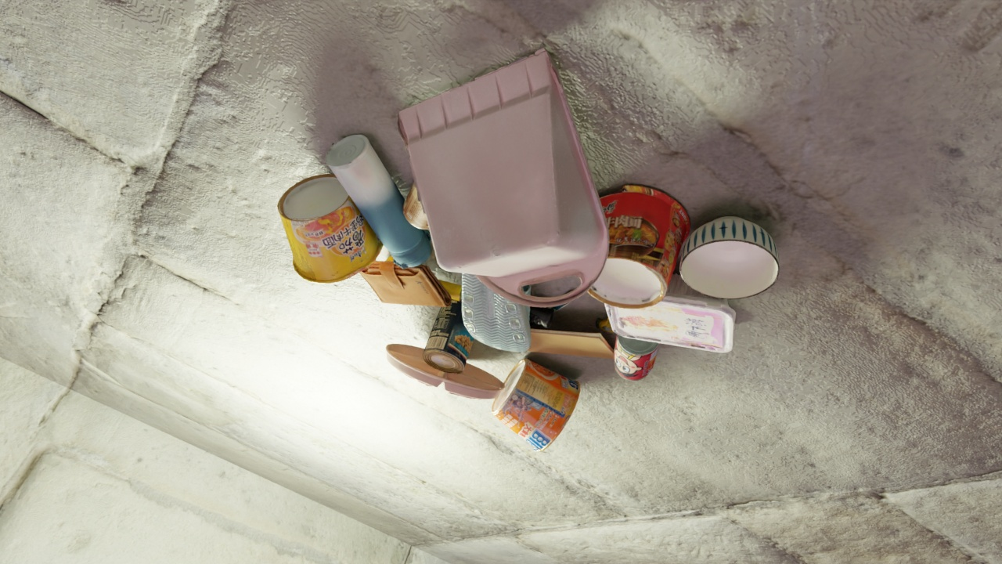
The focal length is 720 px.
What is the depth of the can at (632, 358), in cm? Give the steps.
Edges: (635, 339), (635, 380)
Real span ≈ 6.6 cm
Span in the image = 380 − 339 = 41 px
Depth = focal length × real span ÷ span in the image = 720 × 6.6 ÷ 41 = 115.9 cm
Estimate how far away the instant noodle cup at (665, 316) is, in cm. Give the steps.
Edges: (604, 305), (734, 326)
Real span ≈ 18.5 cm
Span in the image = √((734 − 604)² + (326 − 305)²) = 132 px
Depth = focal length × real span ÷ span in the image = 720 × 18.5 ÷ 132 = 100.9 cm
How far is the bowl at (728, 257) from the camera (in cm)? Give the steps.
Edges: (678, 262), (778, 262)
Real span ≈ 12.4 cm
Span in the image = 778 − 678 = 100 px
Depth = focal length × real span ÷ span in the image = 720 × 12.4 ÷ 100 = 89.3 cm
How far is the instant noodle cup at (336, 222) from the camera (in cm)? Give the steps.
Edges: (291, 186), (352, 276)
Real span ≈ 15.8 cm
Span in the image = √((352 − 291)² + (276 − 186)²) = 109 px
Depth = focal length × real span ÷ span in the image = 720 × 15.8 ÷ 109 = 104.4 cm
